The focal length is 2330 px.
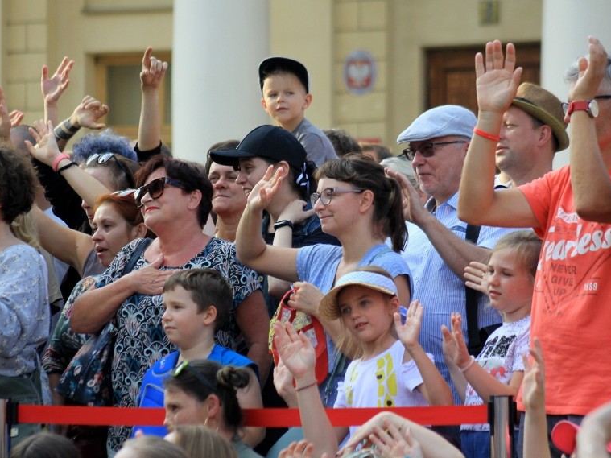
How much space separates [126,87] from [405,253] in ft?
63.5

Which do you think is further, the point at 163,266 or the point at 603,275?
the point at 163,266

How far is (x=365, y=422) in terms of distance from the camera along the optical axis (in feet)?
26.7

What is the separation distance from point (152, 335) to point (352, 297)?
45.8 inches

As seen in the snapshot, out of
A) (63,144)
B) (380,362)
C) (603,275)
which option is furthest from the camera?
(63,144)

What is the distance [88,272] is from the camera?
11.6m

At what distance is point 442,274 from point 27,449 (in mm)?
2710

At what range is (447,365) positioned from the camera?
8899 millimetres

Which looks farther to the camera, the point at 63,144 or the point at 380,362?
the point at 63,144

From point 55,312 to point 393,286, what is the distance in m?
3.29

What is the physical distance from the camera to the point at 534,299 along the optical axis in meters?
7.84

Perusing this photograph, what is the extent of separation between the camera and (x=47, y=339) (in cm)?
1088

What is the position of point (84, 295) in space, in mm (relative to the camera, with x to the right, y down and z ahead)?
(-948, 284, 10014)

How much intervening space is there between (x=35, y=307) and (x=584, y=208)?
132 inches

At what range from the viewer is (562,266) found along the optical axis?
7.63 metres

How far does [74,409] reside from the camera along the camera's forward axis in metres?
9.04

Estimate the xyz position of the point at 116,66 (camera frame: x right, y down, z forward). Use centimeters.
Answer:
(-239, -206, 2945)

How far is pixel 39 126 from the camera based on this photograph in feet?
42.3

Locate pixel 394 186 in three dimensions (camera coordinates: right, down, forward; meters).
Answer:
(0.37, -0.18, 9.77)

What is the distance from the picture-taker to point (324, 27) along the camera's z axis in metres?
26.2

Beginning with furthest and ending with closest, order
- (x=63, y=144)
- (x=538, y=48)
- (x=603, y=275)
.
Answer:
(x=538, y=48), (x=63, y=144), (x=603, y=275)

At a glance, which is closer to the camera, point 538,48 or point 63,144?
point 63,144

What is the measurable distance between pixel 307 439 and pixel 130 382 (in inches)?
67.8
